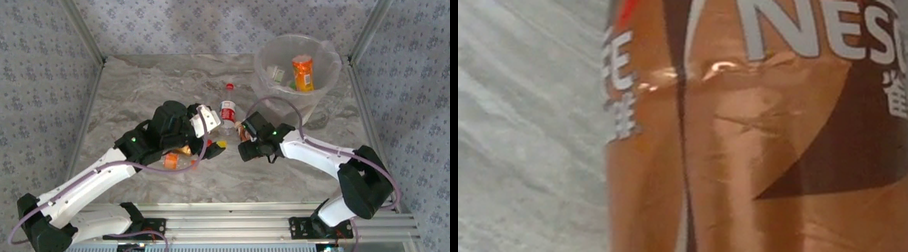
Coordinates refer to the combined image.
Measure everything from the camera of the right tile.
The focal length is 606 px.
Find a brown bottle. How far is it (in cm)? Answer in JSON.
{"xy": [760, 180], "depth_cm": 8.7}
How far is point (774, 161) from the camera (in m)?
0.087
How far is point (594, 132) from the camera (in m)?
0.148
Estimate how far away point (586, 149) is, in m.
0.148
